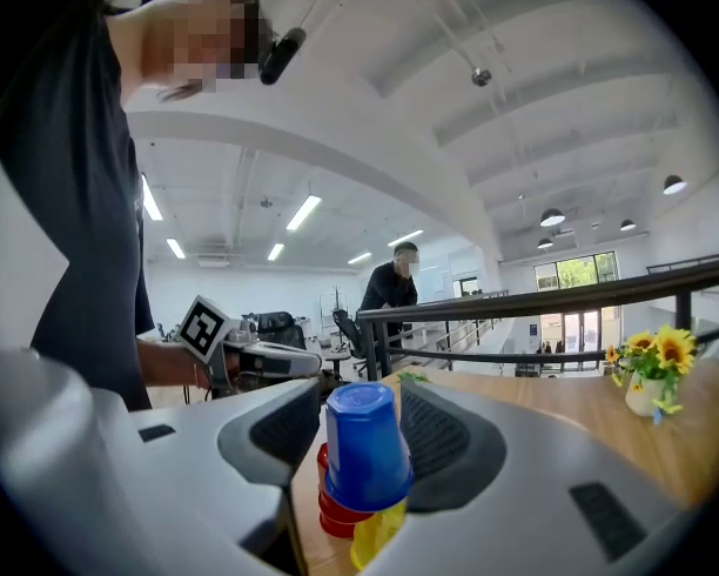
Prompt: Depth comparison between the point at (219, 287) and the point at (382, 282): which is farther?
Response: point at (219, 287)

Prompt: Which has the larger depth value, the point at (443, 292) or the point at (474, 145)?
Response: point at (443, 292)

Prompt: I'm trying to tell which is farther from the camera, the point at (269, 212) or the point at (394, 223).
Response: point at (394, 223)

Prompt: How far does the point at (235, 248) lie from the point of view of this shot, in meters? Roughly is fine. Leave out the unit.
Response: 4.9

Prompt: How far is the point at (474, 145) to the point at (394, 223), in meters? Roughly is fine. Leave out the unit.
Response: 3.2

Prompt: Length of the straight line joining the point at (382, 282) and the point at (219, 287), in meters? Roughly is fine. Leave out the unit.
Response: 5.6

